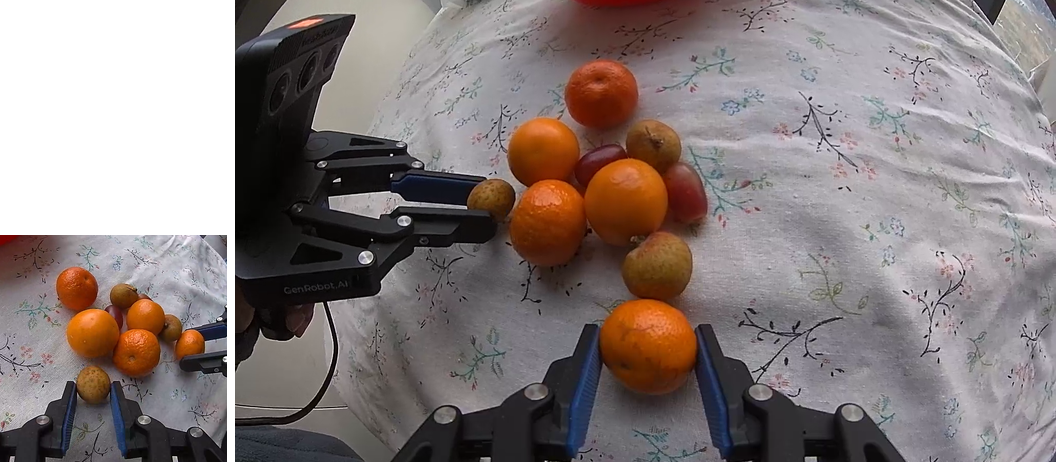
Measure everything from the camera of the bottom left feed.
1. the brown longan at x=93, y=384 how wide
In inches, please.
0.9 inches
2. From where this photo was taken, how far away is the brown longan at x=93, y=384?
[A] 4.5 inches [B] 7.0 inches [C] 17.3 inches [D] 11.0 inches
[A]
